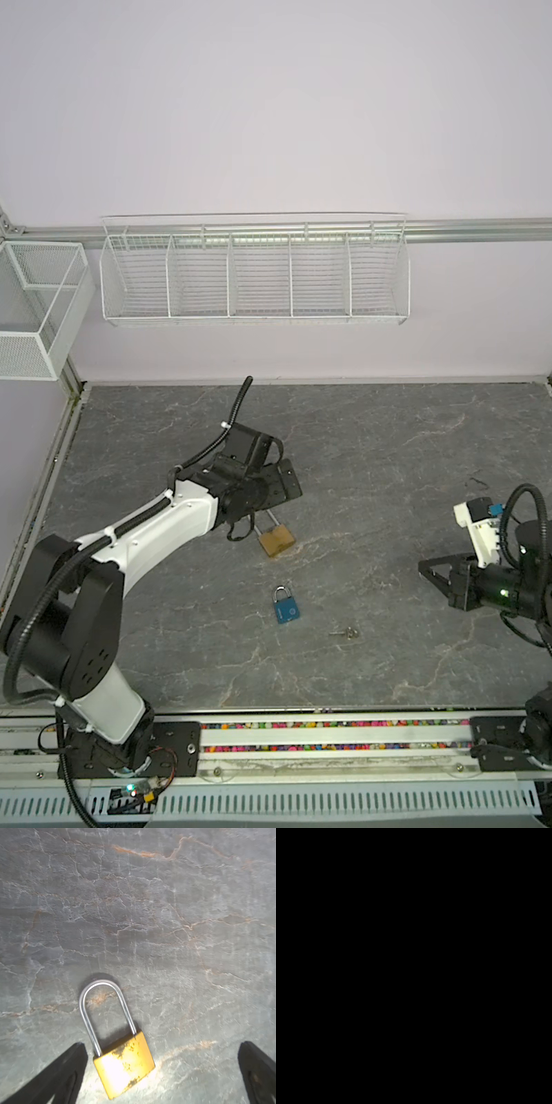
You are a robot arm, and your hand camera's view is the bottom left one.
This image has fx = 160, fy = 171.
[INFO] the brass padlock seen at (125, 1063) offset from fingertips: 1.4 in to the left / 3.1 in down / 1.8 in forward
